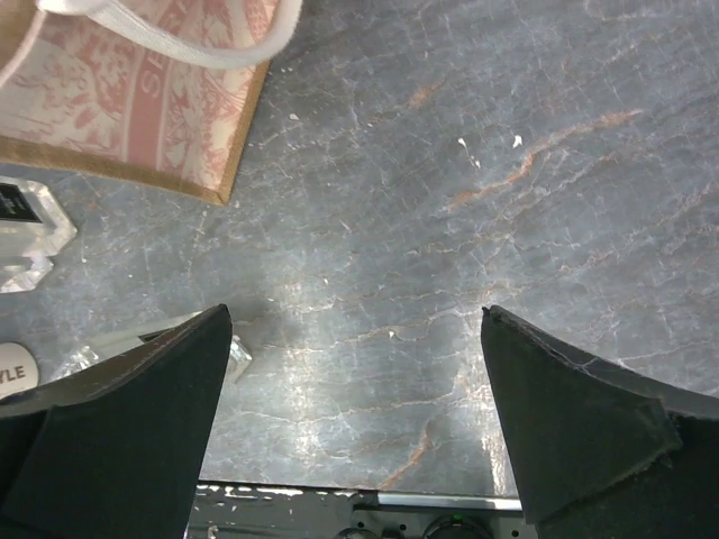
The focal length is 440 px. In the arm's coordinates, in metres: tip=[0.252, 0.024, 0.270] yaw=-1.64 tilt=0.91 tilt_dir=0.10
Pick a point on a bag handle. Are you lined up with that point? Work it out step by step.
Bag handle: at (114, 19)
Where the gripper would land if it went straight down: (418, 289)
Offset right in the picture: about -0.130 m
Offset up in the picture: about 0.140 m
Picture right, in the arm's axes = (cos(yaw), sin(yaw)) = (cos(-1.64), sin(-1.64)) = (-0.069, -0.998)
Picture up, in the arm's axes = (-sin(yaw), cos(yaw)) = (0.998, -0.069)
Move = offset right * picture right + offset up * picture up = -0.130 * (-0.069, -0.998) + 0.140 * (0.998, -0.069) = (0.149, 0.120) m
Goal = tip + move = (0.252, 0.024) + (0.149, 0.120) = (0.401, 0.144) m
Distance to move = sqrt(0.149^2 + 0.120^2) = 0.191 m
Lined up (within 0.02 m)? 0.191 >= 0.02, so no
